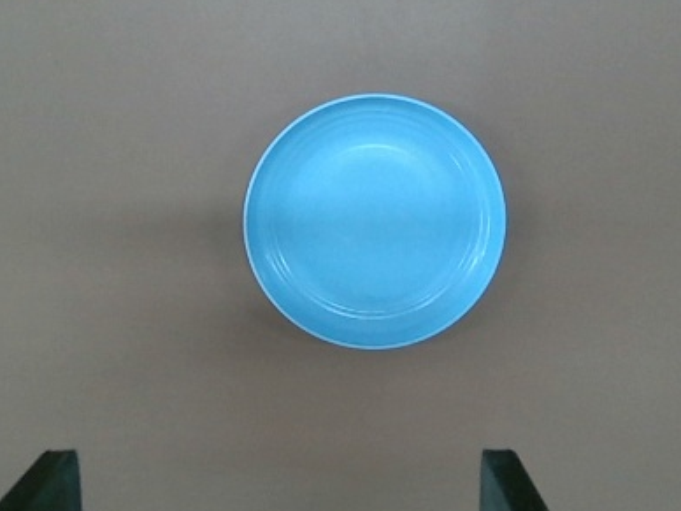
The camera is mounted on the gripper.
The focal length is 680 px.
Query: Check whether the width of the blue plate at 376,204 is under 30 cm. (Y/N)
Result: Y
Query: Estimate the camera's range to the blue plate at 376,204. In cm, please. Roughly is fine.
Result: 53 cm
